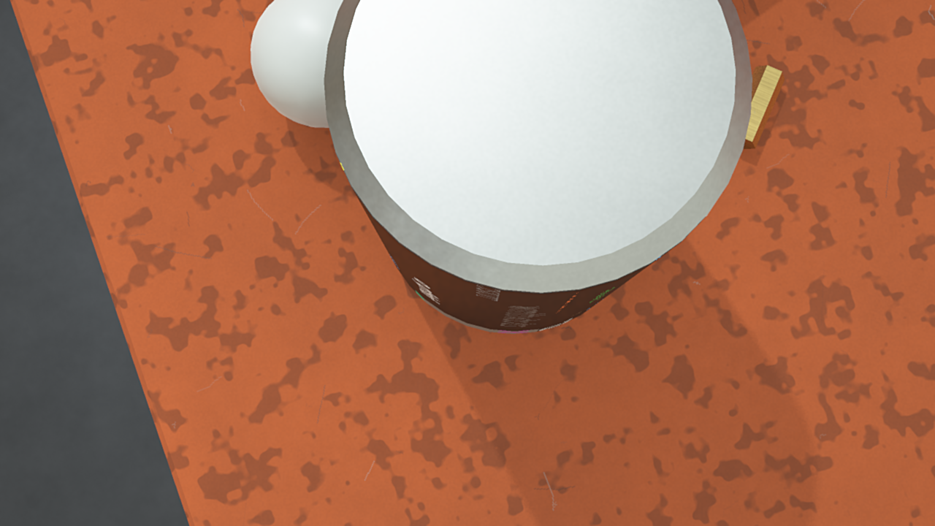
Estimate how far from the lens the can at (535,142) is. ~15.5 cm
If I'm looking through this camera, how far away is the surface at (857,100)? ~27.0 cm
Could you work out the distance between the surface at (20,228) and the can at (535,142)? ~112.4 cm
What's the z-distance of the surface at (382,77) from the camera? ~15.7 cm
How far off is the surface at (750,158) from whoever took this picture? ~26.8 cm
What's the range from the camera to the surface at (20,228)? ~113.2 cm
